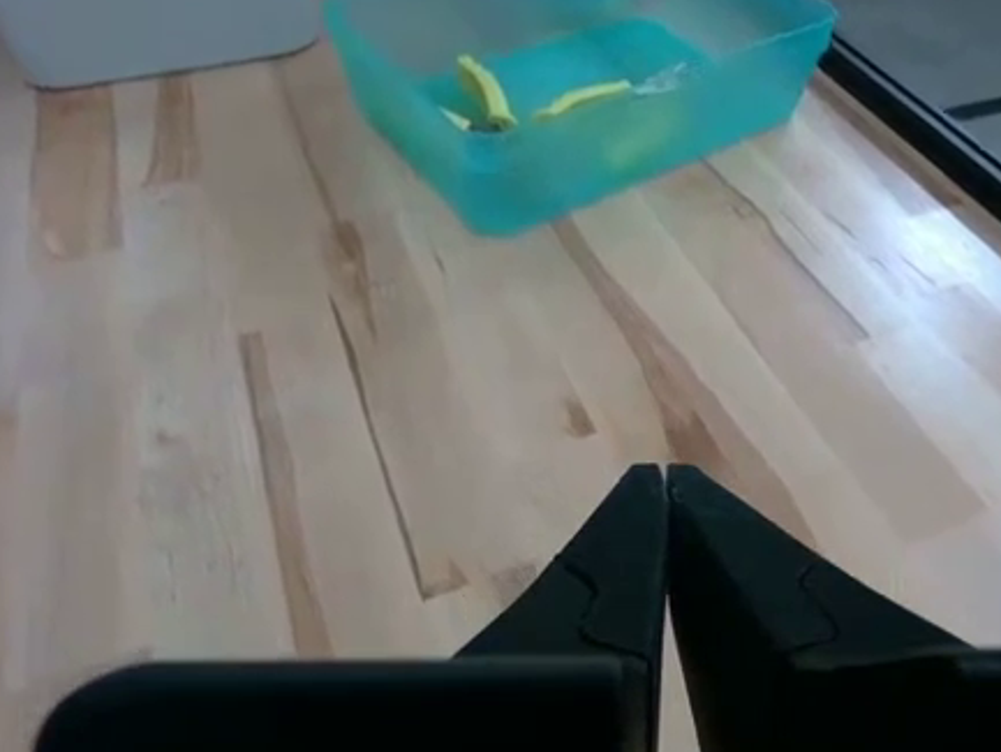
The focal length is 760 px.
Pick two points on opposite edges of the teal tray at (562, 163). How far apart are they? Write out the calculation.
True size ≈ 26.4 cm
Opposite edges: (357, 100), (798, 100)
Size in pixels = 798 - 357 = 441 px
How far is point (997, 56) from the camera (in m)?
2.343
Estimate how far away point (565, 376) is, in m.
0.337
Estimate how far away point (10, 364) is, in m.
0.323
